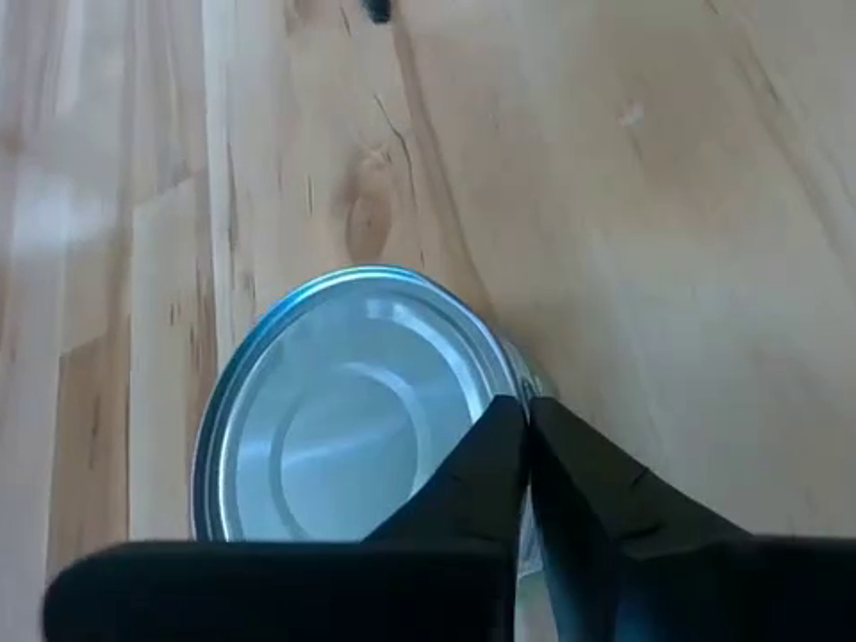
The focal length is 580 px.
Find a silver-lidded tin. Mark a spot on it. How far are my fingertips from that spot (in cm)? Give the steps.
Where the fingertips would meet: pixel (529, 427), depth ≈ 11.0 cm
Silver-lidded tin: pixel (368, 371), depth ≈ 12.9 cm
Ahead = object depth − fingertip depth = 12.9 − 11.0 = 1.9 cm
Right of the fingertips ≈ -3.4 cm
Down from the fingertips ≈ -0.9 cm
Total distance = √(ahead² + right² + down²) = √(1.9² + (-3.4)² + (-0.9)²) = 4.0 cm
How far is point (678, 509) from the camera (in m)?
0.065
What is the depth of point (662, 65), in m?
0.138
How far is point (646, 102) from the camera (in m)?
0.137
